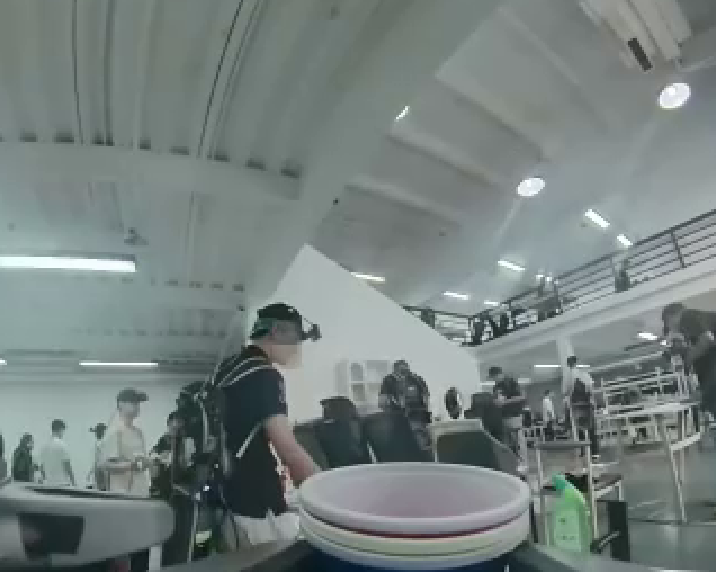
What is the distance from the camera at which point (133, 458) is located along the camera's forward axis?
7.075 feet

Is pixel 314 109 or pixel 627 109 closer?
pixel 314 109

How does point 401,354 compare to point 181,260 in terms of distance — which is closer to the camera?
point 181,260

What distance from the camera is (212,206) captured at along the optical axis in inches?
104.49

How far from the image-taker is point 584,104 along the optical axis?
495.0 cm

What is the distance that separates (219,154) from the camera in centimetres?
218.0

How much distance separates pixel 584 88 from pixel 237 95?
551.7cm

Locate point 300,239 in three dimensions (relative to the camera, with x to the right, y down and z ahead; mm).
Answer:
(-442, -359, 2699)

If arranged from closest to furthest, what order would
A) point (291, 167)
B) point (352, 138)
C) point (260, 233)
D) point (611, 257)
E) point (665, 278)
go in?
point (352, 138), point (291, 167), point (260, 233), point (665, 278), point (611, 257)

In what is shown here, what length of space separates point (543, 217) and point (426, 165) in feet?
8.579

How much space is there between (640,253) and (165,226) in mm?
6823

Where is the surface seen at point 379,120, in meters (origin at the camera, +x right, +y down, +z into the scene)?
(0.090, -0.866, 1.766)

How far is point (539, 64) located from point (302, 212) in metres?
4.729

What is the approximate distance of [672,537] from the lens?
1030 millimetres

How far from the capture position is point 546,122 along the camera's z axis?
5.499 meters

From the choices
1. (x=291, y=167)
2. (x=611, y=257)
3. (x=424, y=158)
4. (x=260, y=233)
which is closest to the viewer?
(x=291, y=167)

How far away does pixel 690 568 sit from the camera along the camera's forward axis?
0.708 metres

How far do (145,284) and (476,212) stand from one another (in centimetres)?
678.6

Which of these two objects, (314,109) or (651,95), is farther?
(651,95)

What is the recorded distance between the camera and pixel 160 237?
2882 mm

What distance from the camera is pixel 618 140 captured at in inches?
198.88

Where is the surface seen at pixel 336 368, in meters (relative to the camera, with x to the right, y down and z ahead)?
(-0.290, 1.030, 4.254)

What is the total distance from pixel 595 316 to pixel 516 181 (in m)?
3.376
